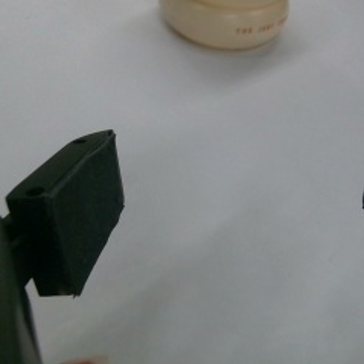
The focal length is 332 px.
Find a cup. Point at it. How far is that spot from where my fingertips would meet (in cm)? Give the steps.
Where the fingertips would meet: pixel (240, 168), depth: about 10.8 cm
Cup: pixel (224, 22), depth: about 22.6 cm
Forward = object depth - fingertip depth = 22.6 - 10.8 = 11.8 cm
Right of the fingertips: about -0.5 cm
Down from the fingertips: about -10.6 cm
Total distance = sqrt(forward^2 + right^2 + down^2) = sqrt(11.8^2 + (-0.5)^2 + (-10.6)^2) = 15.9 cm
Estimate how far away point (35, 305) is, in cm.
13.2
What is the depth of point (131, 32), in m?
0.250
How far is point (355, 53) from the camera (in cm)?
27.5
